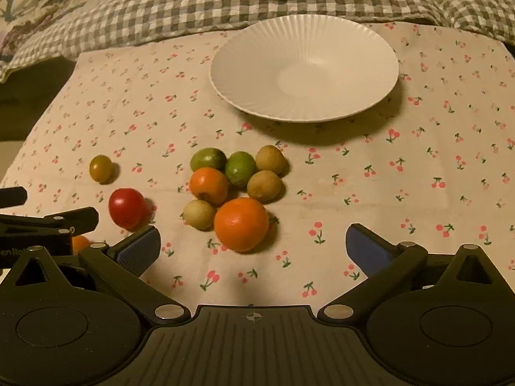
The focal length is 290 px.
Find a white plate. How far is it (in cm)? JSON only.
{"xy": [292, 68], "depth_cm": 35.2}
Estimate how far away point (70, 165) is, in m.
0.321
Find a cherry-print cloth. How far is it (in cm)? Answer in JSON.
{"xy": [457, 158], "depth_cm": 23.7}
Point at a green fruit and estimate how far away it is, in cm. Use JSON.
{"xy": [240, 167], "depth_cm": 25.1}
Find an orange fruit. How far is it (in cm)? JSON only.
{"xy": [242, 221], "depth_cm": 20.8}
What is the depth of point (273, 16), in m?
0.416
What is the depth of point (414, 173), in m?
0.237
